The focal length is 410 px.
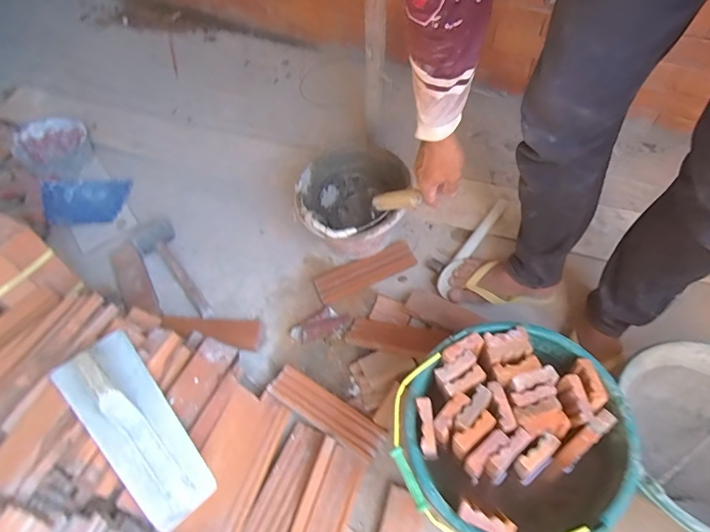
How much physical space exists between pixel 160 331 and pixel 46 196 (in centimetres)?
65.9

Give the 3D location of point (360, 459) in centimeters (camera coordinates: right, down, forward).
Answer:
(1.1, 34.3, 73.1)

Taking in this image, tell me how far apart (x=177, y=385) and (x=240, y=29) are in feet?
4.539

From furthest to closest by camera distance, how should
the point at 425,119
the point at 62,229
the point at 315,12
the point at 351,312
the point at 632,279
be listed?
the point at 315,12, the point at 62,229, the point at 351,312, the point at 632,279, the point at 425,119

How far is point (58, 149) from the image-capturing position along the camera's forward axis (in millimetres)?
1149

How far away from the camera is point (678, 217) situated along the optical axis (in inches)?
23.94

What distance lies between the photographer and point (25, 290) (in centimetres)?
82.2

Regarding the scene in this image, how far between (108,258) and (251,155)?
463mm

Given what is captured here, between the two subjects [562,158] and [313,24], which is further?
[313,24]

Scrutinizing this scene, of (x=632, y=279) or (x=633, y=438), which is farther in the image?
(x=632, y=279)

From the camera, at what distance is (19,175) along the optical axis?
1.176 meters

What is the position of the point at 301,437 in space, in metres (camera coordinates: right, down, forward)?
(-0.099, 0.316, 0.761)

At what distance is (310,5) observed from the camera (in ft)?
4.397

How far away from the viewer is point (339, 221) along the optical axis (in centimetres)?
92.9

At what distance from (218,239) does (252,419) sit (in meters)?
0.476

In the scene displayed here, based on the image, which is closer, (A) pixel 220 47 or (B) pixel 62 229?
(B) pixel 62 229

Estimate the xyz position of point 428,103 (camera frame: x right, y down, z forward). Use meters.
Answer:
(0.093, -0.206, 0.523)

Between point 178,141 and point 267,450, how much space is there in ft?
3.025

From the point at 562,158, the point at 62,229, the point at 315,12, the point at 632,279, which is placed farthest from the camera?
the point at 315,12

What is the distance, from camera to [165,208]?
1080 millimetres

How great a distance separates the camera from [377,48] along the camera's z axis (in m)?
0.870

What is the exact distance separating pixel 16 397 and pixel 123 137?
0.821 metres

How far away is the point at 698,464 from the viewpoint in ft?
2.109
